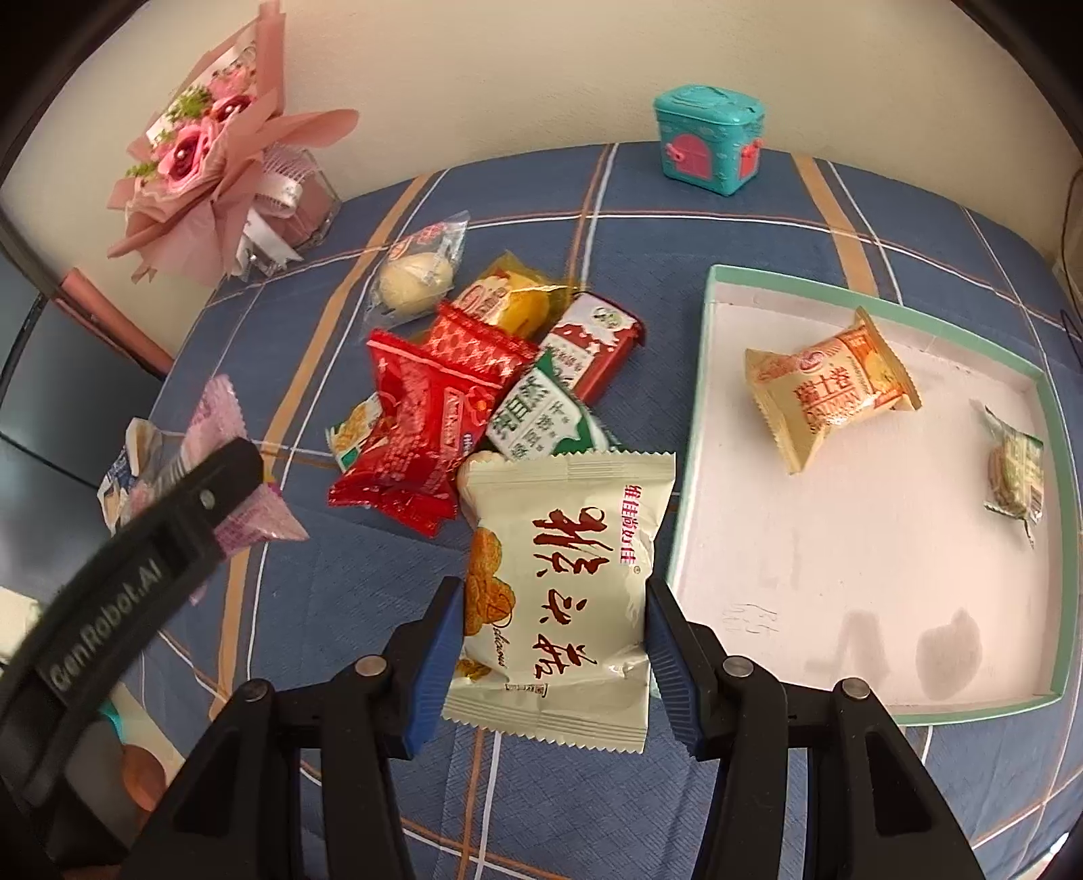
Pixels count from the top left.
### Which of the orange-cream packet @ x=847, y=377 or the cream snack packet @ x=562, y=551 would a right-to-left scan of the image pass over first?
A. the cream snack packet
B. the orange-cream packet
B

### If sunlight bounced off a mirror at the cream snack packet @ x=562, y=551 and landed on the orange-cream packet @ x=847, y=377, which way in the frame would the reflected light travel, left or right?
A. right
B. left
A

